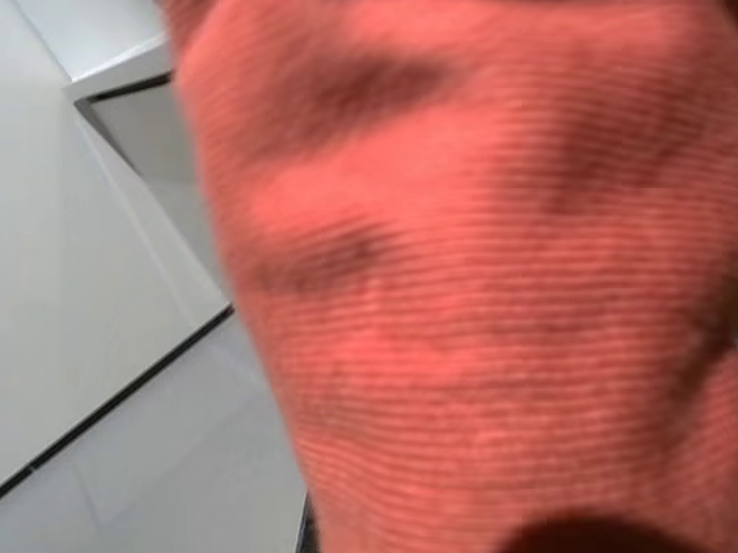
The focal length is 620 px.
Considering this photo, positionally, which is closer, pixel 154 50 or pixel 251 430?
pixel 154 50

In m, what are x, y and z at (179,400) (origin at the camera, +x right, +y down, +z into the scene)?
(-0.509, 0.336, 1.705)

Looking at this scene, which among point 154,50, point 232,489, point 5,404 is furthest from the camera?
point 5,404

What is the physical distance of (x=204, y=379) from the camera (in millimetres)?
1731

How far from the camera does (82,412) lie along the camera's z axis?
1.82 meters

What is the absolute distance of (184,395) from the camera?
1715 mm

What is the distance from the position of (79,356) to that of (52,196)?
452 millimetres

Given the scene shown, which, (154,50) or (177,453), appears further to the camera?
(177,453)

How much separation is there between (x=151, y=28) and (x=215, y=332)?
885mm

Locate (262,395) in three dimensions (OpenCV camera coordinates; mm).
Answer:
(-259, 295, 1541)

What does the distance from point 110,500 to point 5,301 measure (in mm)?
587

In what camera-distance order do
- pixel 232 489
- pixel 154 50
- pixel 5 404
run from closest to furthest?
1. pixel 154 50
2. pixel 232 489
3. pixel 5 404

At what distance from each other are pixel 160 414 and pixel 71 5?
105.9 cm

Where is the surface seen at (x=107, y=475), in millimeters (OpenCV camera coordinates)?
(-645, 494, 1569)

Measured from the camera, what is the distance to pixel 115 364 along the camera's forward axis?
183.5 centimetres

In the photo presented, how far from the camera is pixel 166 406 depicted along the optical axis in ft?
5.59

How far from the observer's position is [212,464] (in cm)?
141.0

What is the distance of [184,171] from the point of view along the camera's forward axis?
134.1 centimetres

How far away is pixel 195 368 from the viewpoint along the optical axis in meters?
1.81

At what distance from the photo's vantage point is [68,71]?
1578 mm

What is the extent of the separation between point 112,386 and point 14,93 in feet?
2.73

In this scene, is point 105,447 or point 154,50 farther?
point 105,447

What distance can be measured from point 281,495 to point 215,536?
146 millimetres
